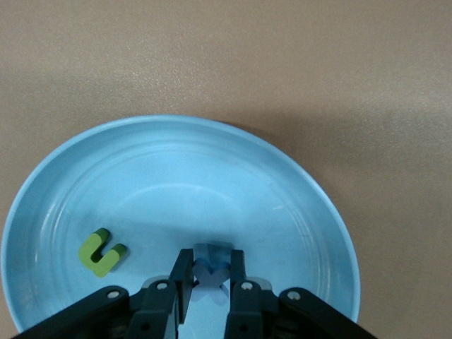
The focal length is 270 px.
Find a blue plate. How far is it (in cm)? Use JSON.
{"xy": [173, 183], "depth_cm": 16.0}
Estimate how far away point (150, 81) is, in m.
0.153
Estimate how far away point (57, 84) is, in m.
0.157
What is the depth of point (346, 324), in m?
0.093
